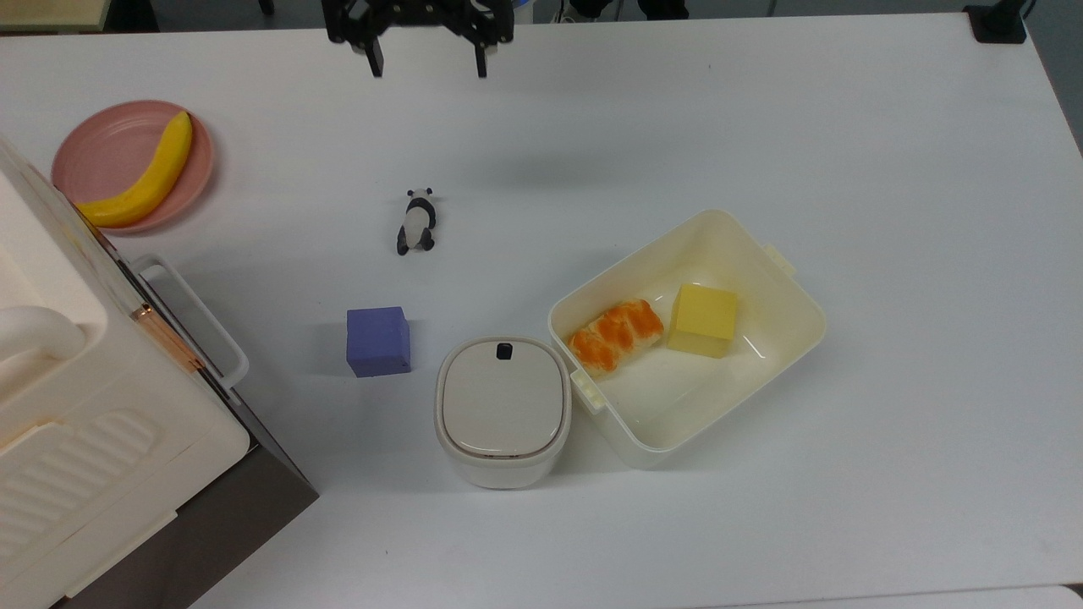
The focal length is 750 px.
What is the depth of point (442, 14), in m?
0.589
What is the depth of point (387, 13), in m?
0.589
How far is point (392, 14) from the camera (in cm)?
58.9
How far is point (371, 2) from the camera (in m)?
0.590
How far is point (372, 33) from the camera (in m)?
0.612
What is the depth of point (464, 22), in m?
0.608
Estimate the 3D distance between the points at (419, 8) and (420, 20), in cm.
1.4
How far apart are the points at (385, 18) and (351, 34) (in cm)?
4.7
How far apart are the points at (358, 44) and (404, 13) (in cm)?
5.7
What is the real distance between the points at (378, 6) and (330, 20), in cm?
4.4
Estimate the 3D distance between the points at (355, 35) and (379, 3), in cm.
4.9
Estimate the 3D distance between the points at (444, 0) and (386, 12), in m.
0.046
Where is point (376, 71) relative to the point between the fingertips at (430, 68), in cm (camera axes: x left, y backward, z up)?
4.5, 1.1, -0.6
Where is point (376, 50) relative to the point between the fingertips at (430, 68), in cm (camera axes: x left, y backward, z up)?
4.4, 1.8, 1.0
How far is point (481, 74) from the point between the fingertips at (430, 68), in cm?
4.9
